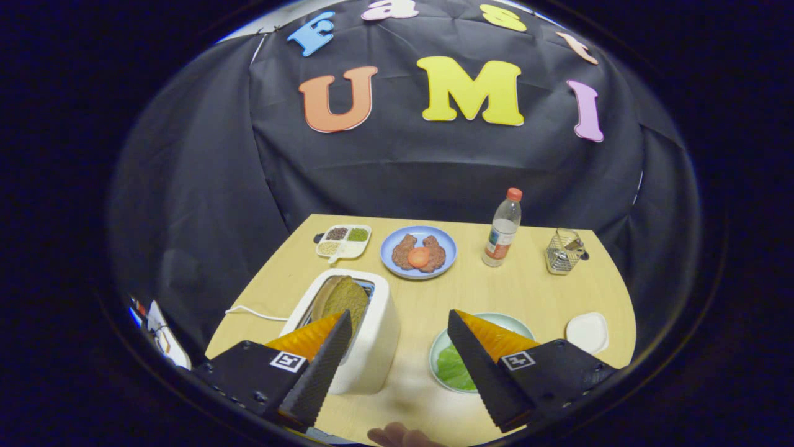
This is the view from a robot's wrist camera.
If the small divided dish at (337, 247) were picked up and set down at the plastic bottle, it would have traveled across the image to the right.
Going from the plastic bottle at (508, 212) to the blue plate at (420, 231) in camera left/right, up/down and forward/back terms: 17.6 cm to the left, 5.3 cm down and 22.2 cm forward.
